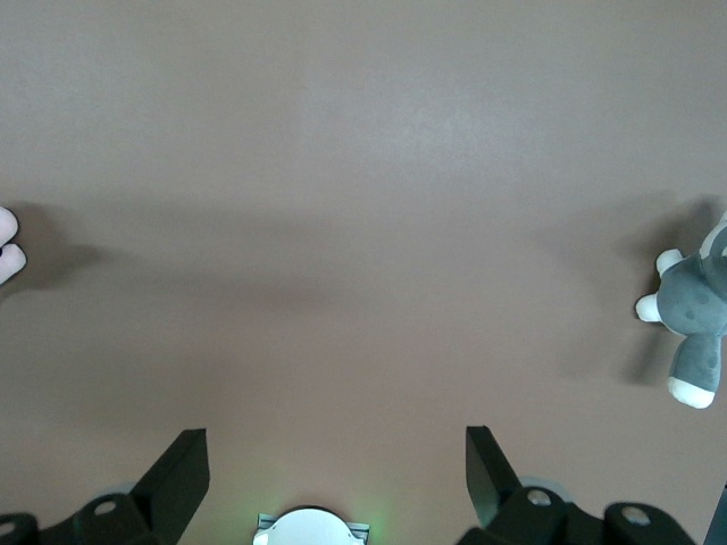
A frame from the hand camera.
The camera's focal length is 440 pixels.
Determine the distance from pixel (251, 174) to pixel (654, 36). Report lengths in centimeters. Reply in plain English.

It's about 56.0 cm.

Determine the distance from pixel (63, 246) to pixel (9, 293). Report lengths in centimeters. Reply in plain English.

It's about 10.9 cm.

Determine the distance from pixel (651, 141) to pixel (266, 357). Report lengths in centimeters. Reply in plain English.

It's about 62.6 cm.

Please tell me the depth of pixel (251, 174) as seen from the camera. Report lengths in centimeters. Reply in plain English.

Estimated at 59.7 cm.

What depth does the camera see pixel (9, 293) at, in centimeters? Reply in plain English.

That's 62.5 cm.

How far is pixel (63, 246) from where the picture was taken, in centimeters? Reply in plain English.

Depth: 61.3 cm.

